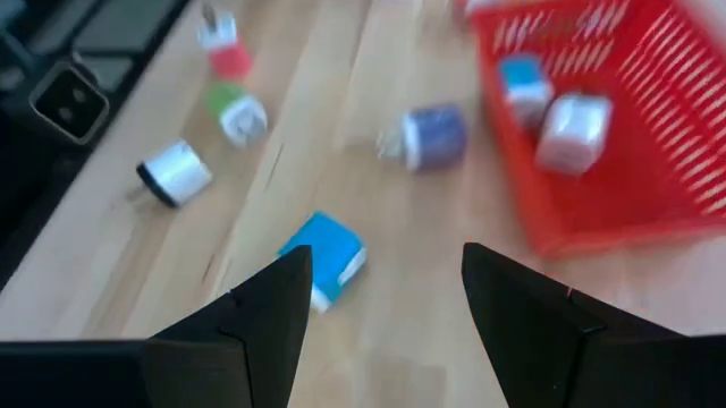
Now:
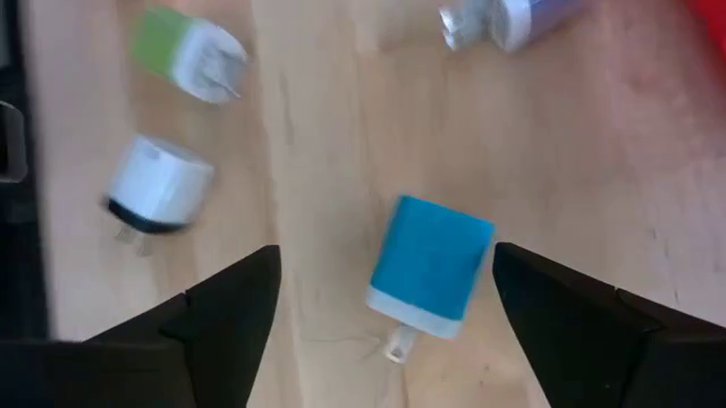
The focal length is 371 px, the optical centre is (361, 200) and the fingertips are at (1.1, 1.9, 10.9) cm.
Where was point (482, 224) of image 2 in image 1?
[356, 238]
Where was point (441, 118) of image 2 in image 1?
[362, 197]
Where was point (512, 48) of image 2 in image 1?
[411, 169]
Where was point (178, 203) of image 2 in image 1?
[181, 185]
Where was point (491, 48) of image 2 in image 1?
[404, 169]
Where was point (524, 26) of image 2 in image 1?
[415, 156]
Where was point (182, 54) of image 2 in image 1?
[231, 109]
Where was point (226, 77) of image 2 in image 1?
[249, 132]
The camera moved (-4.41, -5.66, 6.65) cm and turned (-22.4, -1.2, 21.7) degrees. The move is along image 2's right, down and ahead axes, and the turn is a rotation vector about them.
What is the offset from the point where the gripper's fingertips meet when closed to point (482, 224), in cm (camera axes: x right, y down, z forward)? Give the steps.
Same point in image 1: (356, 238)
Lens distortion: small
With the camera's turn undone = (356, 238) rotated by (22.4, 1.2, -21.7) degrees = (350, 91)
Shift in y = 91 - 224 = -133 px
Pixels from centre = 91 - 200 = -109 px
Depth = (focal length · move down - pixels from centre · move ahead) / shift = (371 · (-5.66) - (-109) · 6.65) / (-133) = (-2099.86 - (-724.85)) / (-133) = -1375.01 / (-133) = 10.3 cm
Right of the camera = (x - centre x) · depth / focal length = (482 - 361) · 10.3 / 371 = 3.4 cm
Down from the camera = (y - centre y) · depth / focal length = (224 - 200) · 10.3 / 371 = 0.7 cm
Offset = (right, down, depth) - fingertips = (3.4, 0.7, 10.3) - (1.1, 1.9, 10.9) = (2.3, -1.2, -0.6) cm
Between the fingers? maybe
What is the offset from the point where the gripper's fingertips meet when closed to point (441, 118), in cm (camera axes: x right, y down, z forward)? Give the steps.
Same point in image 1: (362, 197)
Lens distortion: small
With the camera's turn undone = (362, 197) rotated by (22.4, 1.2, -21.7) degrees = (340, 46)
Shift in x = 340 - 441 = -101 px
Pixels from centre = 340 - 361 = -21 px
Depth = (focal length · move right - pixels from centre · move ahead) / shift = (371 · (-4.41) - (-21) · 6.65) / (-101) = (-1636.11 - (-139.65)) / (-101) = -1496.46 / (-101) = 14.8 cm
Right of the camera = (x - centre x) · depth / focal length = (441 - 361) · 14.8 / 371 = 3.2 cm
Down from the camera = (y - centre y) · depth / focal length = (118 - 200) · 14.8 / 371 = -3.3 cm
Offset = (right, down, depth) - fingertips = (3.2, -3.3, 14.8) - (1.1, 1.9, 10.9) = (2.1, -5.2, 3.9) cm
Between the fingers? no
